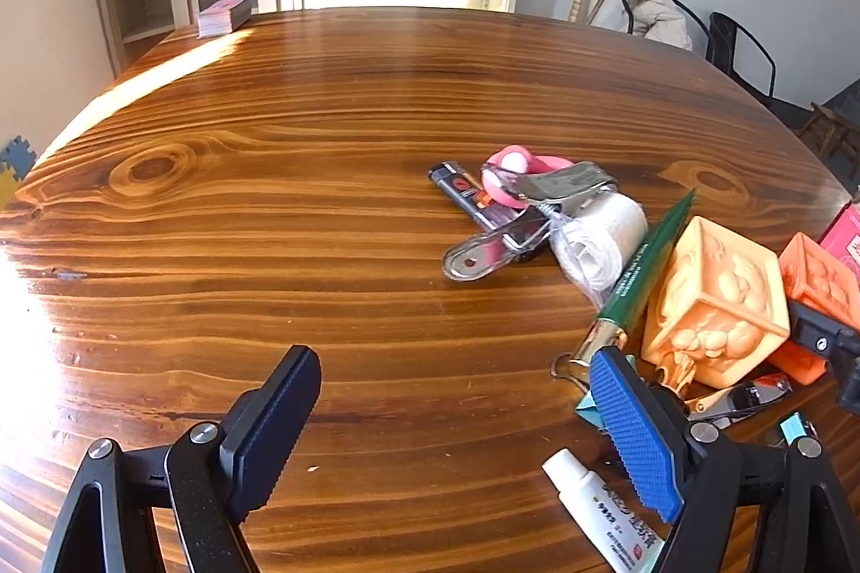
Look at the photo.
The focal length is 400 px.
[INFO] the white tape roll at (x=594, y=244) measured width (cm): 3
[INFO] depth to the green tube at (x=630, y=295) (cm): 16
